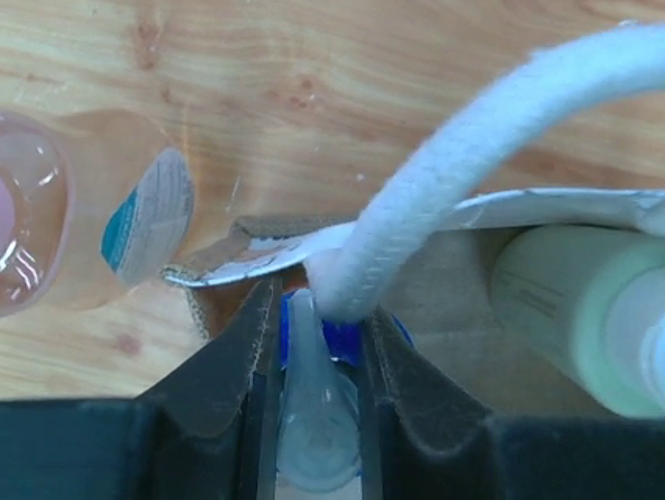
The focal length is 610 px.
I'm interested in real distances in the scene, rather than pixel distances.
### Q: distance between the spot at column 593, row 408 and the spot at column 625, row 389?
15.2 cm

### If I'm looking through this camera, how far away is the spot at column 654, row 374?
18.6 cm

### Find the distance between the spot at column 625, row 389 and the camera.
20.8 cm

